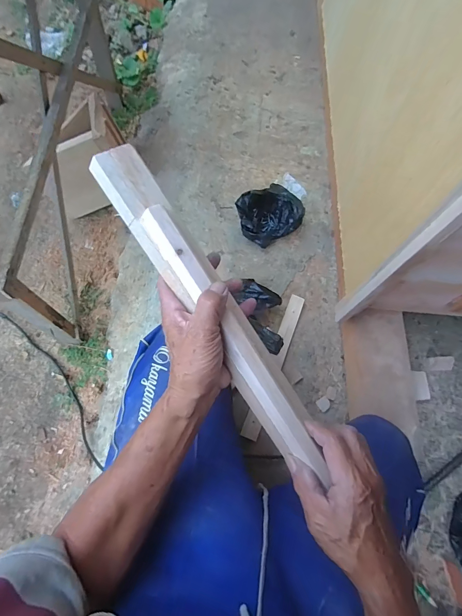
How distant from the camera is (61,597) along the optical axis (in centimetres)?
25.8

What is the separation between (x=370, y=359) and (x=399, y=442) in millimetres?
202

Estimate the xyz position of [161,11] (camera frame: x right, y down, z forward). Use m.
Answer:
(-0.279, -1.190, 1.305)

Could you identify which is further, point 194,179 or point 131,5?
point 131,5

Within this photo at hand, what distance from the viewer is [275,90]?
110.3 cm

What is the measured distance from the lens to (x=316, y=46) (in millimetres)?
1196

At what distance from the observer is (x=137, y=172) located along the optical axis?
0.35m

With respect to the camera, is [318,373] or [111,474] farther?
[318,373]

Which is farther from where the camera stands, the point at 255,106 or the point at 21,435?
the point at 255,106

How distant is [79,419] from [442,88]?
932 mm

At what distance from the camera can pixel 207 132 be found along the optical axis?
100.6 centimetres

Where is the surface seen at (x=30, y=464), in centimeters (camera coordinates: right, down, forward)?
(-45.3, 35.3, 73.6)

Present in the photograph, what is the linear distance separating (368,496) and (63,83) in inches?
35.08

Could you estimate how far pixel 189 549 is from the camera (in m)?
0.36

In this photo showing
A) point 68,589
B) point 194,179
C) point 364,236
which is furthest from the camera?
point 194,179

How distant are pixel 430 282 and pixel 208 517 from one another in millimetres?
558

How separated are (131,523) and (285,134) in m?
1.08

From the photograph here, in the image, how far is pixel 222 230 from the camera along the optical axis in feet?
2.90

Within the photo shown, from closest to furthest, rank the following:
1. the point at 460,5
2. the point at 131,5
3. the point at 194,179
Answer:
the point at 460,5 < the point at 194,179 < the point at 131,5

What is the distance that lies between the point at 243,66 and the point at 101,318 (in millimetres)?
993

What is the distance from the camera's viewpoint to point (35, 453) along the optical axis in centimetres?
74.4

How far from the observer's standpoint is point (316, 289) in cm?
84.3

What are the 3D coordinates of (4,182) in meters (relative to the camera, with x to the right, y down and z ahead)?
(-0.708, -0.393, 1.020)
